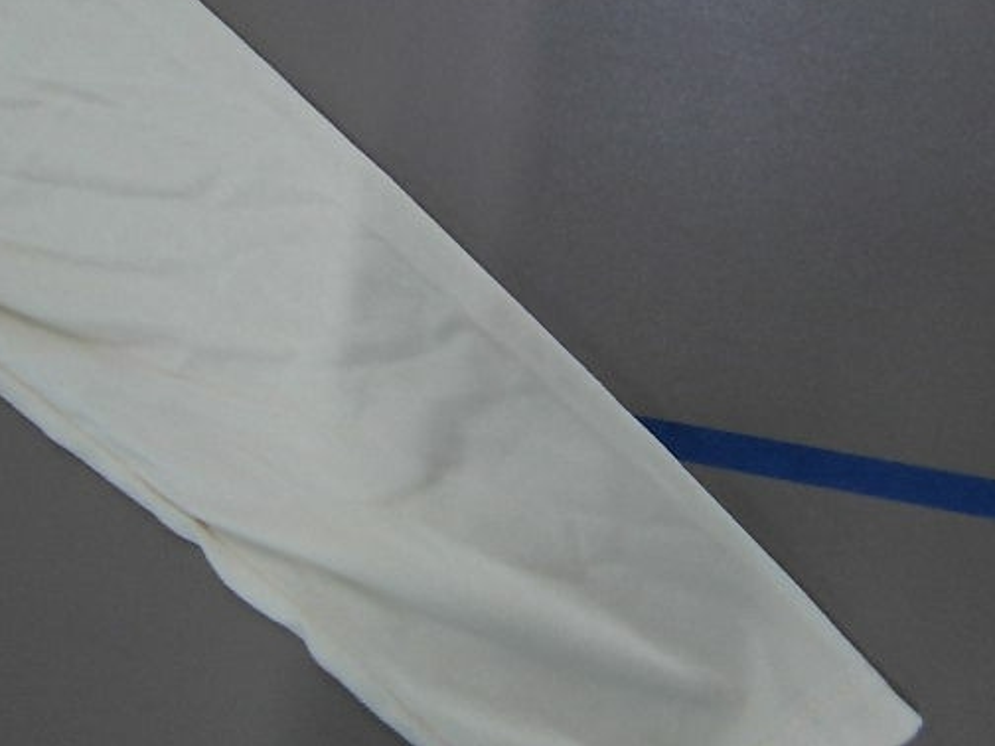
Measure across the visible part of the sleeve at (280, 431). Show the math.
Actual size ~ 11.2 cm
Endpoints: (185, 535), (455, 244)
Apparent size = sqrt((455 - 185)**2 + (535 - 244)**2) = 397 px
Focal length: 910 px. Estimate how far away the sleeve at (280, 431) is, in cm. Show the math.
Depth = focal length * actual size / apparent size = 910 * 11.2 / 397 = 25.7 cm
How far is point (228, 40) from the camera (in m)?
0.266
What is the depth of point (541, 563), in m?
0.244
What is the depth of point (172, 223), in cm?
26.1
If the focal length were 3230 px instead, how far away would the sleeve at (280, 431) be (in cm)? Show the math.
Depth = focal length * actual size / apparent size = 3230 * 11.2 / 397 = 91.1 cm
